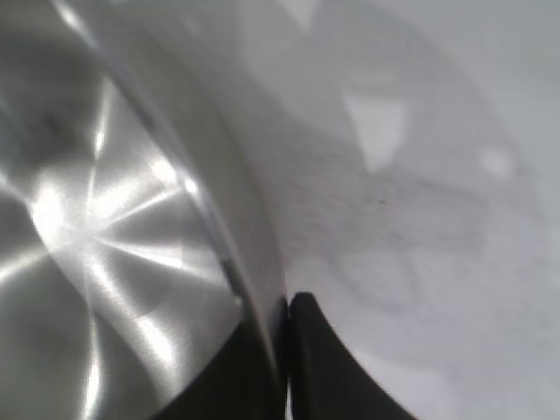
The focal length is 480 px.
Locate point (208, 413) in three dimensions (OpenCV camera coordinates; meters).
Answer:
(-0.010, 0.029, 0.071)

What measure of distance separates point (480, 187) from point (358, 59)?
52 millimetres

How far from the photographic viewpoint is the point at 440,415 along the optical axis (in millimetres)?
165

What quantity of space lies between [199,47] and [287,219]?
0.07m

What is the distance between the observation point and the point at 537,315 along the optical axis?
14.5 centimetres

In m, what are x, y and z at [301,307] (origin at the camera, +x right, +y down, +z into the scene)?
(0.005, 0.022, 0.111)

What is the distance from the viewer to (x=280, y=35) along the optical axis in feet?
0.49

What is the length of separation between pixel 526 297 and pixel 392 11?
93 millimetres

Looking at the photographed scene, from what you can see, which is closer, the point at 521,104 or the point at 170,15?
the point at 521,104

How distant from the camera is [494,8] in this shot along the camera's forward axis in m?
0.13

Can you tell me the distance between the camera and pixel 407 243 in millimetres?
154

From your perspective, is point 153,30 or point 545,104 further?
point 153,30

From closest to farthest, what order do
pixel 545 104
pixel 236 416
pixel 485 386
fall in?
pixel 236 416, pixel 545 104, pixel 485 386

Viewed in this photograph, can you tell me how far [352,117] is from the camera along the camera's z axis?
0.15m

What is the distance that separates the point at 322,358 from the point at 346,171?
0.08m

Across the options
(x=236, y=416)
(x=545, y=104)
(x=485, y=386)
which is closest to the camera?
(x=236, y=416)

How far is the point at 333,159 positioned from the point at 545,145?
0.198 ft

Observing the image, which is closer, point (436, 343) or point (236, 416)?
point (236, 416)

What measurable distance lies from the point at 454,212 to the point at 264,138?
0.07 m

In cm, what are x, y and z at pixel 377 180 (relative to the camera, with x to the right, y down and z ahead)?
(3.1, -0.9, 15.2)

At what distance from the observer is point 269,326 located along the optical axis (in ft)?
0.34

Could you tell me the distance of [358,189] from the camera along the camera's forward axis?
0.508ft

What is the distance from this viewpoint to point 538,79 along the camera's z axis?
0.13 m
